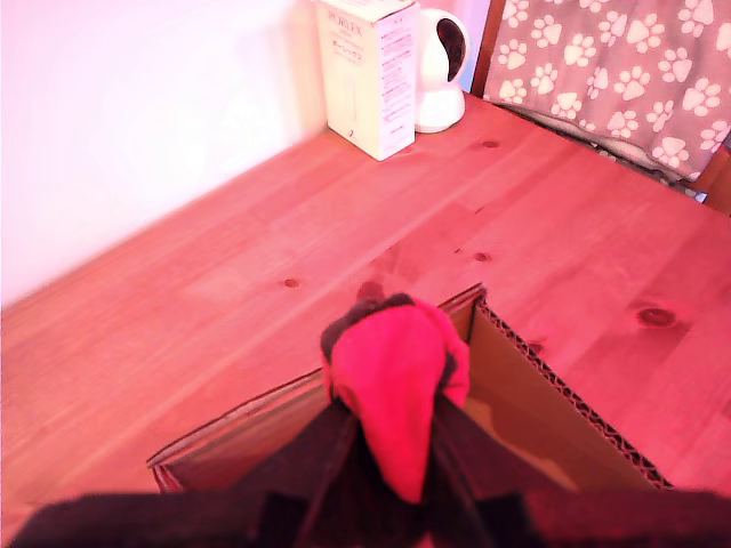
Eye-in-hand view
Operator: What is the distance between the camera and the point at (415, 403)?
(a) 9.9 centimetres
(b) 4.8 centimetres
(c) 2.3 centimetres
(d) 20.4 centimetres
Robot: (a) 9.9 centimetres
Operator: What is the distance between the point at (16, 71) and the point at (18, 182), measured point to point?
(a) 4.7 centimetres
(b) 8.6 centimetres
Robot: (b) 8.6 centimetres
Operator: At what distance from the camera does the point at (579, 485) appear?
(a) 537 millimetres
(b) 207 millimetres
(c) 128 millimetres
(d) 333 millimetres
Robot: (b) 207 millimetres
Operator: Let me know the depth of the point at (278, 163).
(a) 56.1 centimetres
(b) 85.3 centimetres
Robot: (a) 56.1 centimetres
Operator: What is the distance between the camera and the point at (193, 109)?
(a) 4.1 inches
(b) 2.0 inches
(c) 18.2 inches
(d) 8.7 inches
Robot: (c) 18.2 inches
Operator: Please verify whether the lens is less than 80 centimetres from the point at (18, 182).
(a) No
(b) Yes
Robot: (b) Yes
